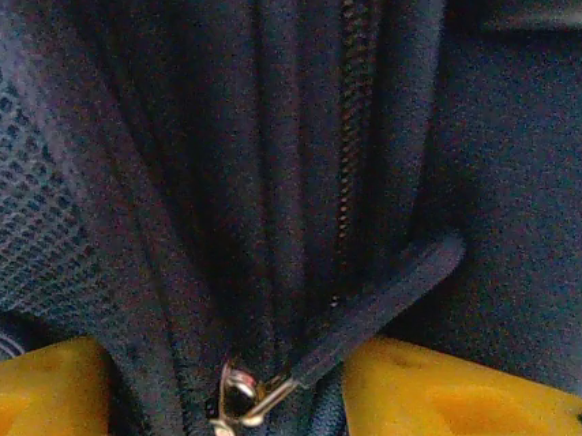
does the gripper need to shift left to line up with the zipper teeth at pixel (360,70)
no
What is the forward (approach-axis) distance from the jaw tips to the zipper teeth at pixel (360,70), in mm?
I'd say 5 mm.
